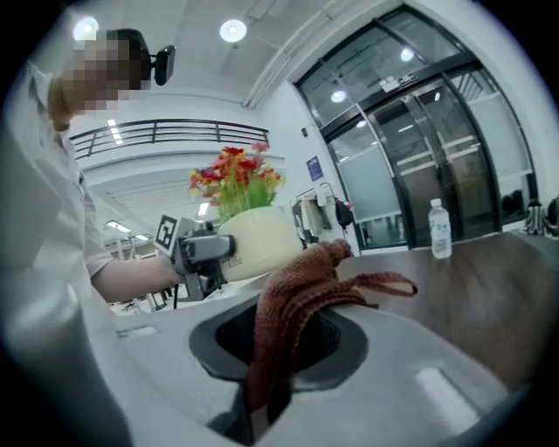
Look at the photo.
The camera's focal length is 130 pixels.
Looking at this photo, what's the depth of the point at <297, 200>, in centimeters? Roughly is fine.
Roughly 261cm

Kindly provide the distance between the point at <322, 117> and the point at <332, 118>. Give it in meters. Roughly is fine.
Roughly 0.25m

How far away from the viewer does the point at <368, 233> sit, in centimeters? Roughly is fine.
Roughly 233cm

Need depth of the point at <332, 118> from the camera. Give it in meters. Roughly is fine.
Roughly 2.19m

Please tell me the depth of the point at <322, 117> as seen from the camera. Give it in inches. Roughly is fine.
Roughly 92in

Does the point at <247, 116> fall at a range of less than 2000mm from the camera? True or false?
False

